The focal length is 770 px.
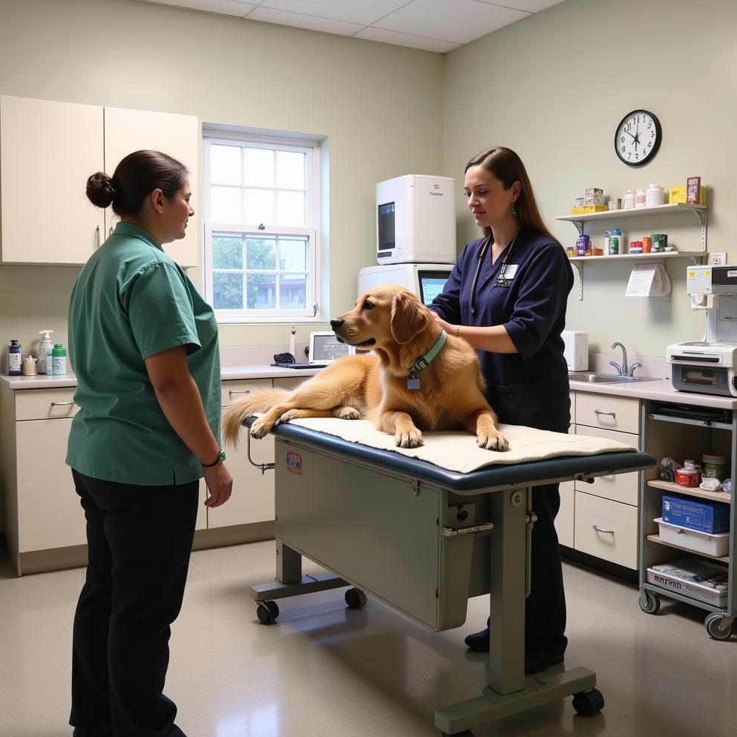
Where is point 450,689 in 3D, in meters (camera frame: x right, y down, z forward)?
(0.26, 1.01, 2.43)

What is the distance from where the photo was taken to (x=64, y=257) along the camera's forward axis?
3.69 meters

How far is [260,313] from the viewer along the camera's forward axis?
470cm

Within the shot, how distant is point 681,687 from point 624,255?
201 cm

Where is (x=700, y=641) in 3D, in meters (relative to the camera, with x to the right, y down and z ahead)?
(1.21, 1.00, 2.84)

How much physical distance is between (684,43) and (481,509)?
2.64 meters

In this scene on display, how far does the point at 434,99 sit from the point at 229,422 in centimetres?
313

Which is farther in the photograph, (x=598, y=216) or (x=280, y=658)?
(x=598, y=216)

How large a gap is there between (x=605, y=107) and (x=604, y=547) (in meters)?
2.20

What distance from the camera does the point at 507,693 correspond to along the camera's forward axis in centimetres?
213

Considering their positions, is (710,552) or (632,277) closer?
(710,552)

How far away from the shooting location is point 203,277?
4.43m

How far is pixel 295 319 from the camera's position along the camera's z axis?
4782 millimetres

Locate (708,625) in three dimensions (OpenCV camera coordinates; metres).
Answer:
(1.26, 0.95, 2.87)

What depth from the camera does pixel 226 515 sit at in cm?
388

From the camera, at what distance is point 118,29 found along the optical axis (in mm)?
4021

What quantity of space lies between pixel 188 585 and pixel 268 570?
1.27 ft

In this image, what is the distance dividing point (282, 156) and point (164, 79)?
0.87m

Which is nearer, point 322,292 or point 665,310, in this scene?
point 665,310

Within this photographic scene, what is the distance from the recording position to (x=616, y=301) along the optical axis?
396cm

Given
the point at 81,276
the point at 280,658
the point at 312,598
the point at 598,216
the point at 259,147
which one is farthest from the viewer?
the point at 259,147

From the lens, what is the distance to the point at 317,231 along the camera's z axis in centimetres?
485

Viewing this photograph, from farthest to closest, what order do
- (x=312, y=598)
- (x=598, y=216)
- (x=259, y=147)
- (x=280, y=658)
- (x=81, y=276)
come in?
(x=259, y=147), (x=598, y=216), (x=312, y=598), (x=280, y=658), (x=81, y=276)
